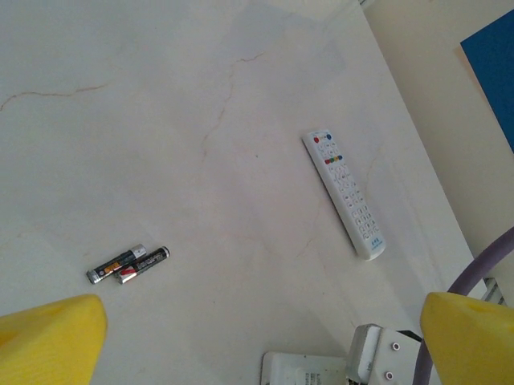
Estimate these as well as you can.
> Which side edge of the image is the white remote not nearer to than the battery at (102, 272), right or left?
left
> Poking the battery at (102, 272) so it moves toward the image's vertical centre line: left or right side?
left
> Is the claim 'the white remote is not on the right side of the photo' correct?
no
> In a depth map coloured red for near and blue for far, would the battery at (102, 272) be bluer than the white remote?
no
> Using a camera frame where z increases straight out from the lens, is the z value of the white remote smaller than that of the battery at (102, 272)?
no
